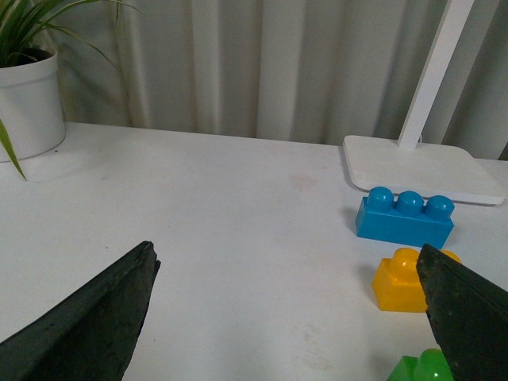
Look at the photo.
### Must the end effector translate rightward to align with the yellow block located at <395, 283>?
yes

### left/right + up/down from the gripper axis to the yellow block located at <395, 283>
right by 11.4 centimeters; down by 13.9 centimeters

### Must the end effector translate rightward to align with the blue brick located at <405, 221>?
yes

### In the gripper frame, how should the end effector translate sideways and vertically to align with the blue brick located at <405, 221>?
right by 16.2 centimeters; down by 13.8 centimeters

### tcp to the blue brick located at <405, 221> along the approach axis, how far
21.5 centimeters

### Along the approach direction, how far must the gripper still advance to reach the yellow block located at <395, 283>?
12.1 centimeters

